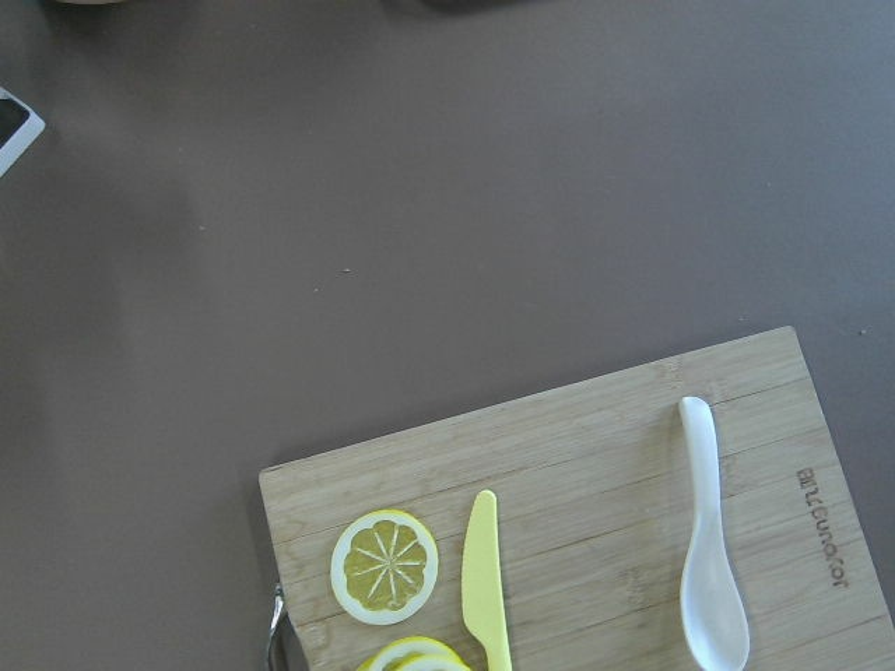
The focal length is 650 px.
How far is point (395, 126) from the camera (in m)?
0.417
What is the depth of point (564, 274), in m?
0.409
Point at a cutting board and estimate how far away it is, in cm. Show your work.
Position in the image: (582, 460)
Edges: (301, 638), (849, 495)
Span in pixels = √((849 - 301)² + (638 - 495)²) = 566 px
Real span ≈ 32.3 cm
Distance = focal length × real span / span in pixels = 650 × 32.3 / 566 = 37.1 cm
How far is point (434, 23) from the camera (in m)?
0.431
